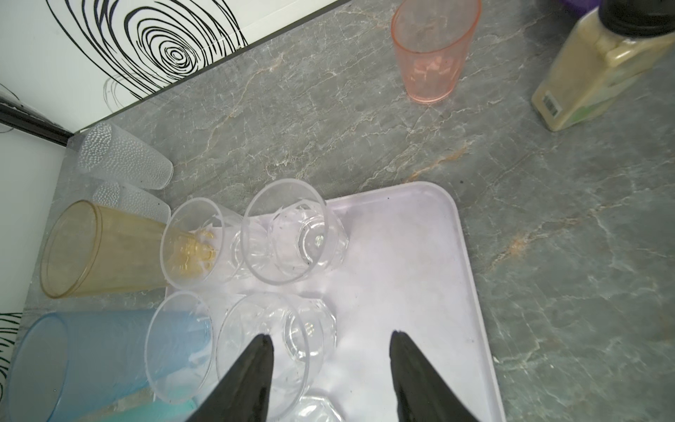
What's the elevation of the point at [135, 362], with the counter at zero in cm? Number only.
9.2

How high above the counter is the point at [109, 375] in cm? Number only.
11.4

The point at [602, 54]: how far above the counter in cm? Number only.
8.0

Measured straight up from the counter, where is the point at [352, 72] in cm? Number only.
0.0

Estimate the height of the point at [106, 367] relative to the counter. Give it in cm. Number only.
11.7

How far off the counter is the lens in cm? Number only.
25.9

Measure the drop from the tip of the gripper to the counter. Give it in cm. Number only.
16.1

